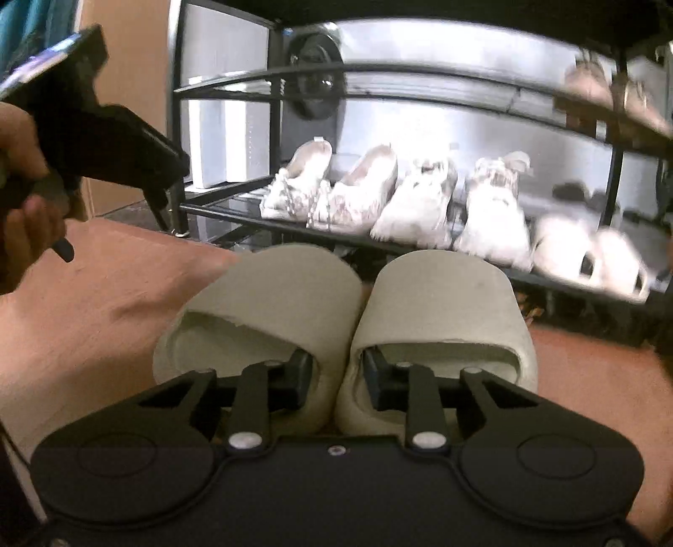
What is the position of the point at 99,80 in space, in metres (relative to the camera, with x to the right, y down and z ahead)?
(-0.589, -0.479, 0.498)

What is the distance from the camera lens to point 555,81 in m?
1.090

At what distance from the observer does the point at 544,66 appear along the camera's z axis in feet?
3.552

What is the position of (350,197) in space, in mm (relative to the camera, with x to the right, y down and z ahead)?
(20, -104, 421)

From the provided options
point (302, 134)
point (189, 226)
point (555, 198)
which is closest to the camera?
point (189, 226)

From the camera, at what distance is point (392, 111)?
5.096 feet

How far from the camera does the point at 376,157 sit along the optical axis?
0.499m

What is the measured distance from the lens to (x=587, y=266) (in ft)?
0.859

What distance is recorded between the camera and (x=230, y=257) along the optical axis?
440 millimetres

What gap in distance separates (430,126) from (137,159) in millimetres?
1644

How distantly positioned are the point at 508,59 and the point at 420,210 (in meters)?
1.546

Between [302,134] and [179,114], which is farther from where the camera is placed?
[302,134]

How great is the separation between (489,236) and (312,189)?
0.253 meters

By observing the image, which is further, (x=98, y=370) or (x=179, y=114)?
(x=179, y=114)

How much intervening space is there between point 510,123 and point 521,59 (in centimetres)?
38.6

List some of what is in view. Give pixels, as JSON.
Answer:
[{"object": "black shoe rack", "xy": [236, 211]}]

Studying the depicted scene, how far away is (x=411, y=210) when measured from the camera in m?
0.351

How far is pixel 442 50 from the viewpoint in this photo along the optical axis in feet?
4.237
